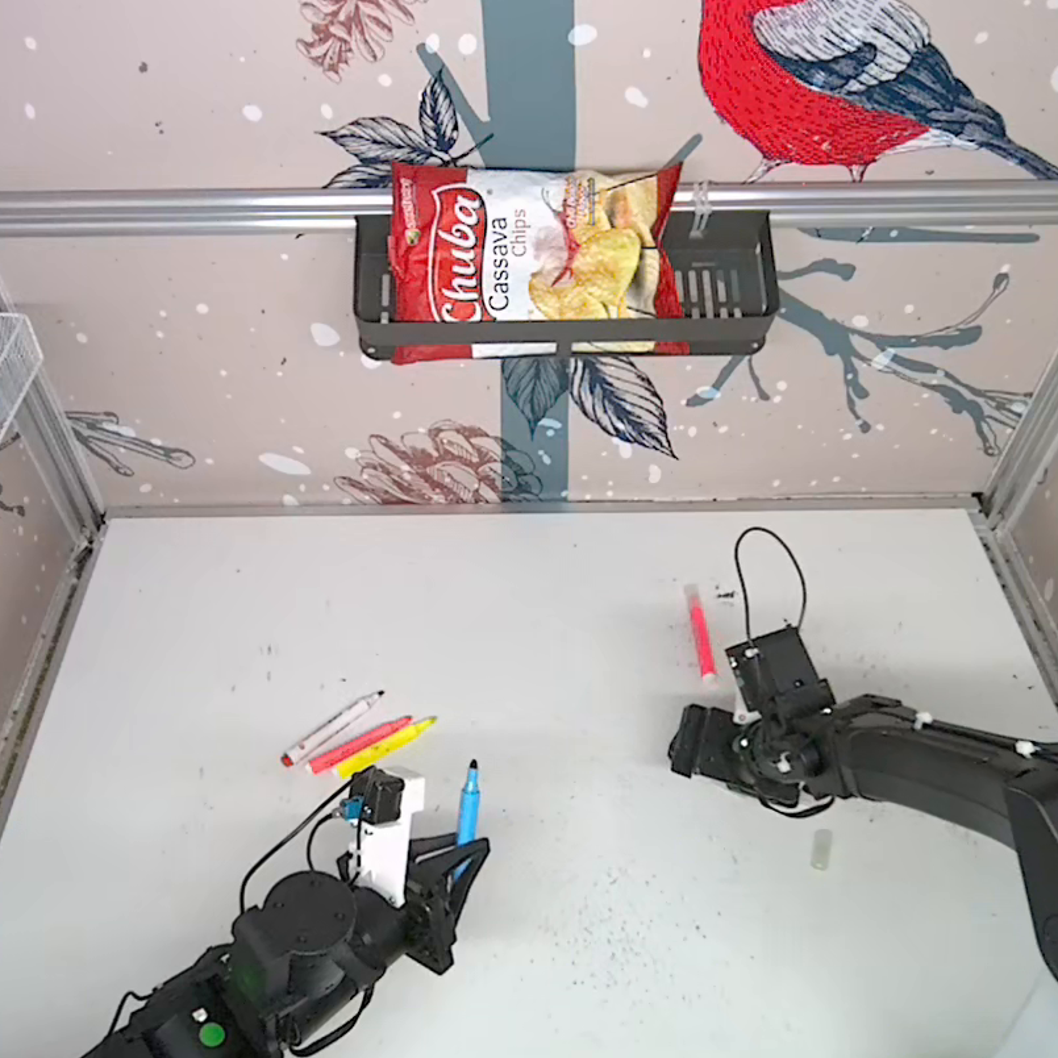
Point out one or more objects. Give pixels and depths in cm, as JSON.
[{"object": "blue highlighter pen", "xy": [470, 825], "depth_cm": 74.7}, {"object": "pink-red highlighter pen", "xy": [699, 620], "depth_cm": 112.6}, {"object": "yellow highlighter pen", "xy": [388, 748], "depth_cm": 100.0}, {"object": "red cassava chips bag", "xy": [471, 241], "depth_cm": 88.6}, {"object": "pink highlighter pen", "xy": [319, 766], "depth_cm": 99.6}, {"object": "black wire basket", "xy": [730, 266], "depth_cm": 96.3}]
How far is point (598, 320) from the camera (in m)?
0.899
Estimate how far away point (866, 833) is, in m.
0.944
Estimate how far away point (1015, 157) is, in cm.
93.7
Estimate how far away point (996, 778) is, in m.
0.546
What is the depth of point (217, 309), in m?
1.059
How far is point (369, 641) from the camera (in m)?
1.100
